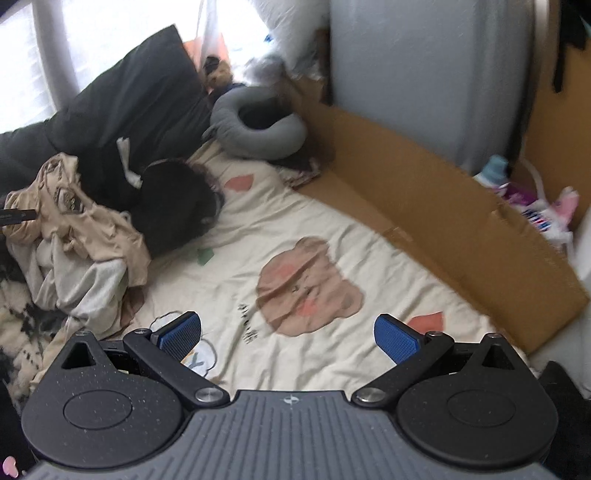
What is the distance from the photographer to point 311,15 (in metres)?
0.555

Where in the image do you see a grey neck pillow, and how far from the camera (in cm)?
(255,129), 75.9 cm

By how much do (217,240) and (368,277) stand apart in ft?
1.165

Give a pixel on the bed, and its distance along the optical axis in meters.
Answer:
[332, 235], 0.614 meters

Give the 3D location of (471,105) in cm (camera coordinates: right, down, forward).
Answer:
(35.5, -28.2, 39.8)

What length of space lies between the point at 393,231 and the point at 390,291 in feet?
0.645

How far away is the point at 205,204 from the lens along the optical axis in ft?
2.091

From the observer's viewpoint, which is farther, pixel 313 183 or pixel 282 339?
pixel 313 183

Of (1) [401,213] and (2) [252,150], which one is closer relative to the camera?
(1) [401,213]

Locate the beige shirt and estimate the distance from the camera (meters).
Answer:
[74,211], 0.493 meters

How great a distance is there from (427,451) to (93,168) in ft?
2.542

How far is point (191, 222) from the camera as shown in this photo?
601 millimetres

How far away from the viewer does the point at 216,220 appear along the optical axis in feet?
2.215

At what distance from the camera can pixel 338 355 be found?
435mm

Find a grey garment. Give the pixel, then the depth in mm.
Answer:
(88,281), 467 mm

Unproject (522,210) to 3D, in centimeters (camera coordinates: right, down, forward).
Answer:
(42.3, -7.2, 36.4)

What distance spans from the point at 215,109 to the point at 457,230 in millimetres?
744

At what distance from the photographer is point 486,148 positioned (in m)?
0.468

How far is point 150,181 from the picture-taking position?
0.594 m

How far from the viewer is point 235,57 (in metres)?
0.785

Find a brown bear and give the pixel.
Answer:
[306, 284]

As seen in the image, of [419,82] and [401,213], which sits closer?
[419,82]
